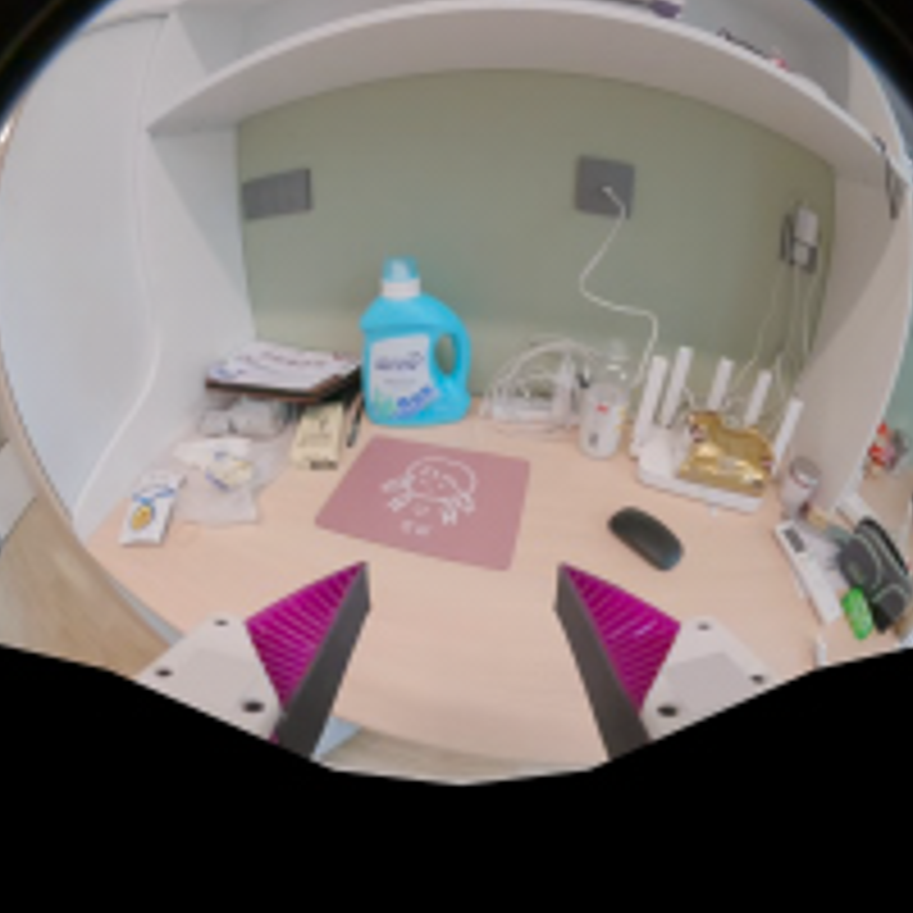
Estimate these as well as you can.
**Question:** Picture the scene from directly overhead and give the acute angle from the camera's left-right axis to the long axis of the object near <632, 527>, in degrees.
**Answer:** 60

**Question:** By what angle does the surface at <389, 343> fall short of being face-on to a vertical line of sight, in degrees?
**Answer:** 85

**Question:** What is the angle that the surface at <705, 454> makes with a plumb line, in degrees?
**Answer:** 37

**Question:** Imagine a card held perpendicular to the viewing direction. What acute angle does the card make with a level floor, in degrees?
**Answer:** 51

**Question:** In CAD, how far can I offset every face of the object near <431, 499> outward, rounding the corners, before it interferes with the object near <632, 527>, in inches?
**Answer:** 5

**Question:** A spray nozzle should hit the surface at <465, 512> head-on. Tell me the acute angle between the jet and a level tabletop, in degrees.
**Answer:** 89

